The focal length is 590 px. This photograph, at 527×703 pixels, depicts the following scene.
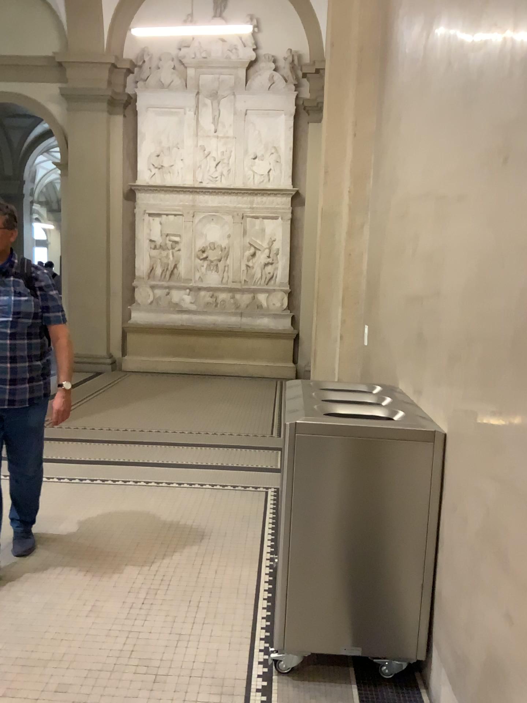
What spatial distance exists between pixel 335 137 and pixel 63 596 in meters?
3.77

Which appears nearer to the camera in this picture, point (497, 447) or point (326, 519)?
point (497, 447)

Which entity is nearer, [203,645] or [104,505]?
[203,645]

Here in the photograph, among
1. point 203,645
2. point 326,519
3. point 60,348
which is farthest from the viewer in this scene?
point 60,348

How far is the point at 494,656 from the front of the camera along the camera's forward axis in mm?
1543

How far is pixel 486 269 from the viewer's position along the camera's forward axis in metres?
1.75

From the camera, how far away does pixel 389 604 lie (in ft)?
7.22

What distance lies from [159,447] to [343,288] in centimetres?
198

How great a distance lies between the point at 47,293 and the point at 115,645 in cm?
163

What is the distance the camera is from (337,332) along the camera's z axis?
4.52 metres

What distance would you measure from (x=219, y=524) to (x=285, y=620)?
4.74 feet

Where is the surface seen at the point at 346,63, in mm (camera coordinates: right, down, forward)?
(616, -2169, 4453)

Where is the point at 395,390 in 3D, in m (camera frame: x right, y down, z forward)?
(0.68, 0.21, 3.07)

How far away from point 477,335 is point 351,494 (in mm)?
750

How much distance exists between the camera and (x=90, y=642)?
2422mm

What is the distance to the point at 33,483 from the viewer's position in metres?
3.12

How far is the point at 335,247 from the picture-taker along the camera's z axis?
4.61 metres

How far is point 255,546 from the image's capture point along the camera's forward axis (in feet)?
10.9

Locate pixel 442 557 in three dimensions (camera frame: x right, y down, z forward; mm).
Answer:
(623, 731, 2064)

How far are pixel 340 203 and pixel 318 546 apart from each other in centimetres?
308

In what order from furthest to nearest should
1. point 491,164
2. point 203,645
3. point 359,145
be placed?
point 359,145, point 203,645, point 491,164

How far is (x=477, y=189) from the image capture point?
6.05ft

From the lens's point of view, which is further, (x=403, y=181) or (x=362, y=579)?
(x=403, y=181)
